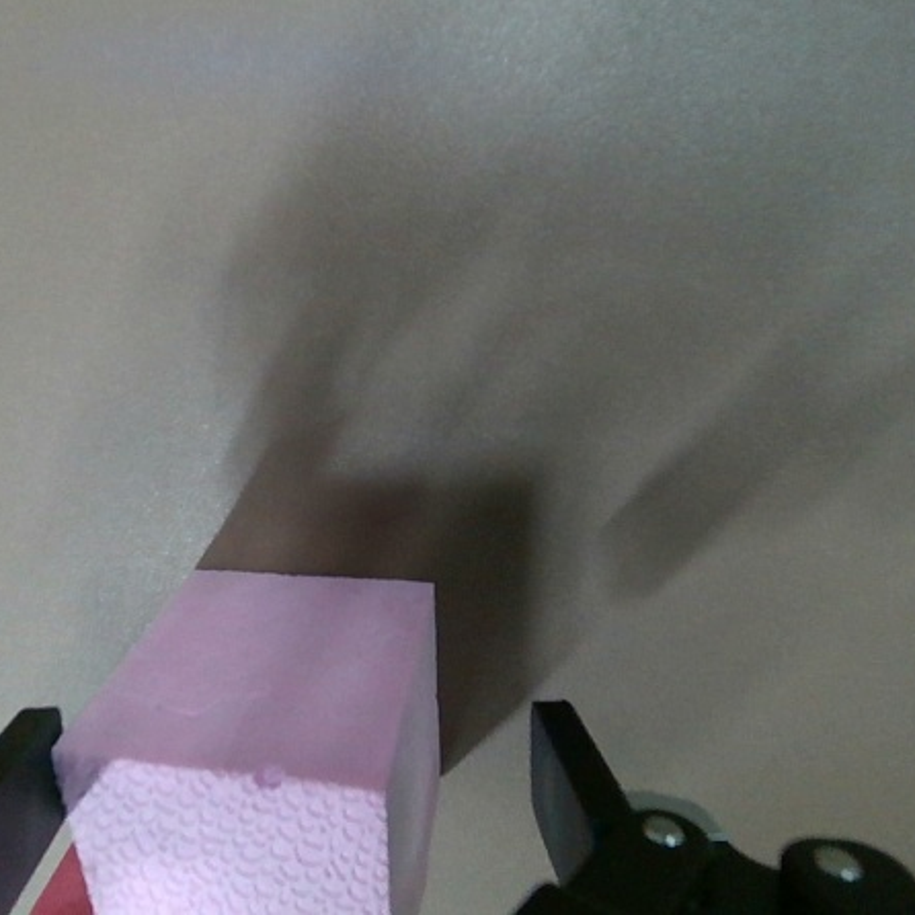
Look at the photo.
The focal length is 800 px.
Q1. How far do I shift left or right to line up with the pale pink block at (249, 770)?
A1. left: 6 millimetres

